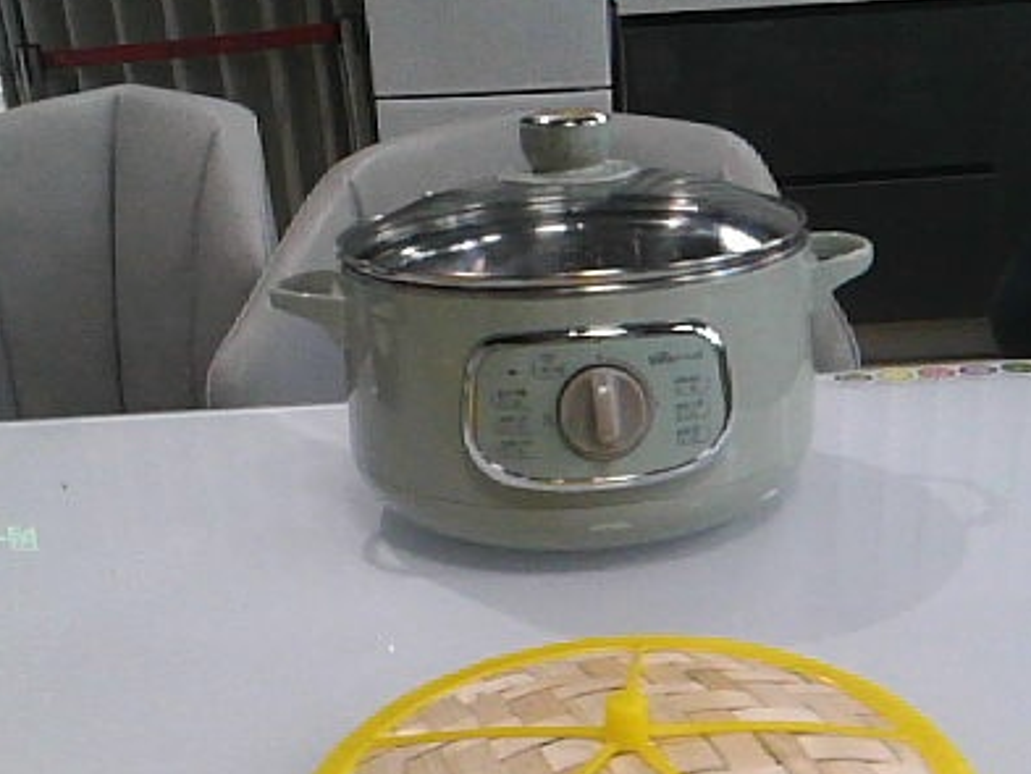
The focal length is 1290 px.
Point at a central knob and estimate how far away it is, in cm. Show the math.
Location: (604, 400)
Edge pixels: (604, 366), (604, 457)
Apparent size = 457 - 366 = 91 px
Real size: about 4.0 cm
Distance from the camera = focal length * real size / apparent size = 1290 * 4.0 / 91 = 56.7 cm
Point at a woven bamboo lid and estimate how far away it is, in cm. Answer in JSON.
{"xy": [594, 720], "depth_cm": 42.6}
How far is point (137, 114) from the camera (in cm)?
146.8
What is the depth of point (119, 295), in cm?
150.9
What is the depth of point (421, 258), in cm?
60.0
